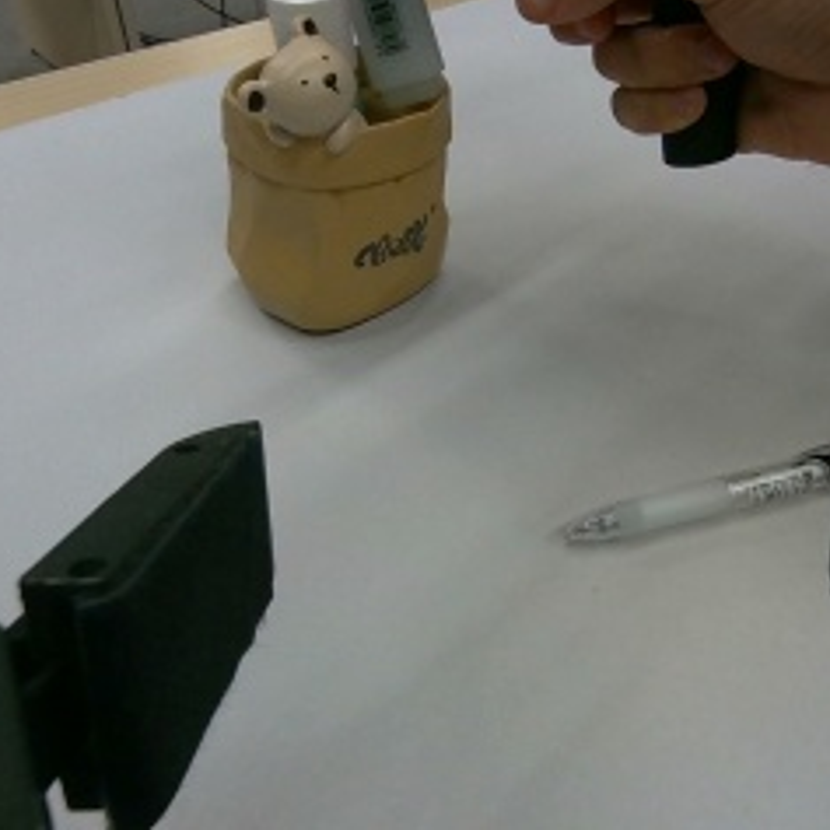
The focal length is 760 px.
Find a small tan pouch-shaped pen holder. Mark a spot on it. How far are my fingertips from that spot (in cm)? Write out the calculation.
Where the fingertips would meet: pixel (557, 460), depth ≈ 11.4 cm
Small tan pouch-shaped pen holder: pixel (337, 229), depth ≈ 25.3 cm
Ahead = object depth - fingertip depth = 25.3 - 11.4 = 13.9 cm
Right of the fingertips ≈ -6.1 cm
Down from the fingertips ≈ -6.8 cm
Total distance = sqrt(ahead^2 + right^2 + down^2) = sqrt(13.9^2 + (-6.1)^2 + (-6.8)^2) = 16.6 cm
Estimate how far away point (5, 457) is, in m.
0.233
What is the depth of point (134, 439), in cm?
24.3
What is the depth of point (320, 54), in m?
0.217
